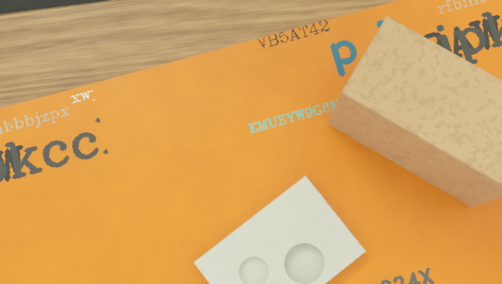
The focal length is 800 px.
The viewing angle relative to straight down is 10°.
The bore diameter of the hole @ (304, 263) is 28 millimeters.
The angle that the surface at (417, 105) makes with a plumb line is 90°.
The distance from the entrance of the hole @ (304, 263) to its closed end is 7 millimeters.
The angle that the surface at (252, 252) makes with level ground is 0°.
